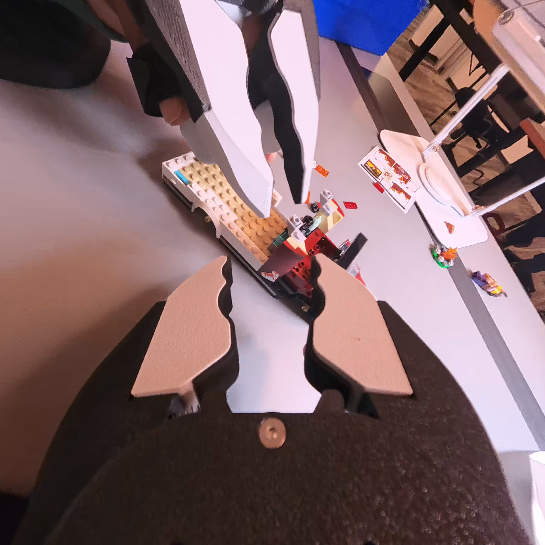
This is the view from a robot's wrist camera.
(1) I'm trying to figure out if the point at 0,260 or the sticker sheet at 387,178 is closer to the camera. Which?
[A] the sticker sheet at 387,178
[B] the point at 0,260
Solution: [B]
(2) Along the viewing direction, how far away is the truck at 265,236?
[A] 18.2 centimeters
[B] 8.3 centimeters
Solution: [A]
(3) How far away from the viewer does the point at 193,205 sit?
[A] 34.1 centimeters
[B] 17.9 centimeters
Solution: [B]
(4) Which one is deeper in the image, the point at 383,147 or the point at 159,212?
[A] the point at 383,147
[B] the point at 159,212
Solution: [A]
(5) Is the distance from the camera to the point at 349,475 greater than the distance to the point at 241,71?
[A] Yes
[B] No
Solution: [B]
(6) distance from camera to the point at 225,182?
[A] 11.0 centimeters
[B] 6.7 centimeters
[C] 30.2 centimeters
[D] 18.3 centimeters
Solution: [D]
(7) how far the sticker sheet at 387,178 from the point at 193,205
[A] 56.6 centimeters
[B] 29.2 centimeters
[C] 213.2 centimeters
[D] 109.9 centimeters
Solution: [B]
